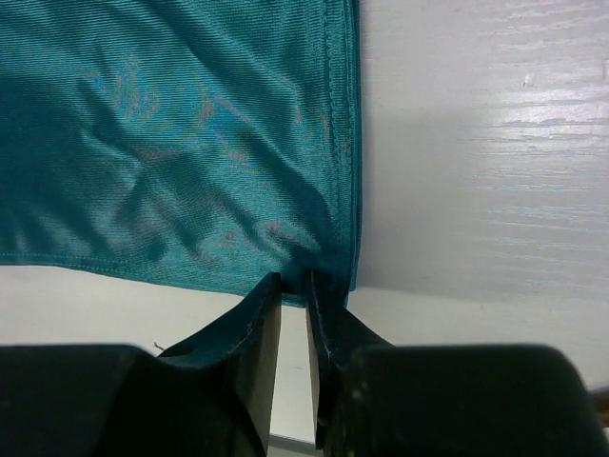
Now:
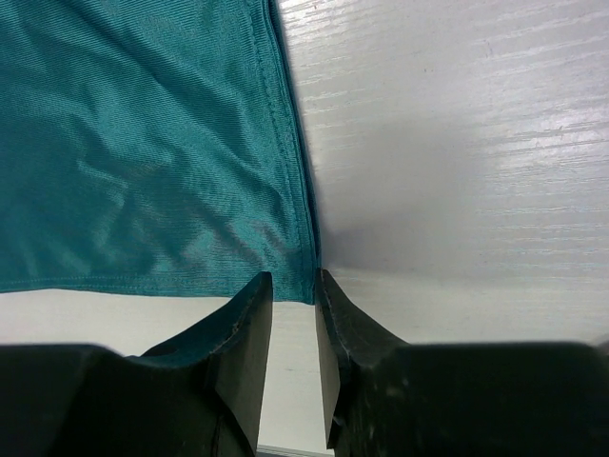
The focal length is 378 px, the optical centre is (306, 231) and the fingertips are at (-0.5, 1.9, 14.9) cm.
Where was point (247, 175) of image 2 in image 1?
[289, 174]
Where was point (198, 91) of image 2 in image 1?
[244, 74]
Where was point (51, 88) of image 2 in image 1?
[55, 42]
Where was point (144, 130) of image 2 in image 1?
[168, 108]
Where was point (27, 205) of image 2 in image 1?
[17, 173]
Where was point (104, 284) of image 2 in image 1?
[104, 267]
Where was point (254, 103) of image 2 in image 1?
[312, 97]
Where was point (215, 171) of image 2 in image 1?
[249, 165]
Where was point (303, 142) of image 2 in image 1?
[361, 147]
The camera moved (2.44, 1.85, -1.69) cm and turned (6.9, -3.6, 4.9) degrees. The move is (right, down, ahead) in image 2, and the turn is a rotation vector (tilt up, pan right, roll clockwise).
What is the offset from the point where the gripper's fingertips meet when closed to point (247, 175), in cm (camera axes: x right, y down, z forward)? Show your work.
Same point in image 1: (289, 174)
Lens distortion: small
With the camera's turn undone = (289, 174) rotated by (-6.9, 3.6, -4.9) degrees = (310, 221)
Shift in x = 310 − 247 = 63 px
Pixels from centre = 310 − 306 = 4 px
Depth = (focal length × move right − pixels from centre × move ahead) ÷ shift = (378 × 2.44 − 4 × (-1.69)) ÷ 63 = (922.32 − (-6.76)) ÷ 63 = 929.08 ÷ 63 = 14.7 cm
Right of the camera = (x − centre x) × depth ÷ focal length = (247 − 306) × 14.7 ÷ 378 = -2.3 cm
Down from the camera = (y − centre y) × depth ÷ focal length = (175 − 231) × 14.7 ÷ 378 = -2.2 cm
Offset = (right, down, depth) − fingertips = (-2.3, -2.2, 14.7) − (-0.5, 1.9, 14.9) = (-1.8, -4.1, -0.2) cm
Between the fingers? no
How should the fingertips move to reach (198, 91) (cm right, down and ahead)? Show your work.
Same point in image 1: (244, 74)
Lens distortion: small
With the camera's turn undone = (244, 74) rotated by (-6.9, 3.6, -4.9) degrees = (260, 131)
Shift in x = 260 − 198 = 62 px
Pixels from centre = 260 − 306 = -46 px
Depth = (focal length × move right − pixels from centre × move ahead) ÷ shift = (378 × 2.44 − (-46) × (-1.69)) ÷ 62 = (922.32 − 77.74) ÷ 62 = 844.58 ÷ 62 = 13.6 cm
Right of the camera = (x − centre x) × depth ÷ focal length = (198 − 306) × 13.6 ÷ 378 = -3.9 cm
Down from the camera = (y − centre y) × depth ÷ focal length = (91 − 231) × 13.6 ÷ 378 = -5.0 cm
Offset = (right, down, depth) − fingertips = (-3.9, -5.0, 13.6) − (-0.5, 1.9, 14.9) = (-3.4, -6.9, -1.3) cm
Between the fingers? no
